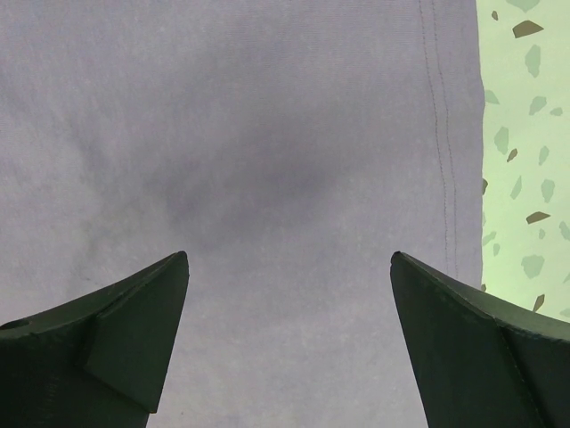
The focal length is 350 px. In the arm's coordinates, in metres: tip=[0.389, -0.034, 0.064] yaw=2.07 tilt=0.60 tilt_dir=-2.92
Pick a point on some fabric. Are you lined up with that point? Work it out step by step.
Fabric: at (289, 142)
Going straight down, the gripper lands at: (272, 224)
Error right in the picture ≈ 0.010 m
Error up in the picture ≈ 0.046 m
Picture right, in the arm's axes = (cos(yaw), sin(yaw)) = (cos(2.07), sin(2.07)) = (-0.479, 0.878)
Picture up, in the arm's axes = (-sin(yaw), cos(yaw)) = (-0.878, -0.479)
Move = error right × picture right + error up × picture up = 0.010 × (-0.479, 0.878) + 0.046 × (-0.878, -0.479) = (-0.045, -0.013) m
New position = tip + move = (0.389, -0.034) + (-0.045, -0.013) = (0.344, -0.047) m
Distance to move = √((-0.045)² + (-0.013)²) = 0.047 m
Lined up (within 0.02 m)? 0.047 ≥ 0.02, so no
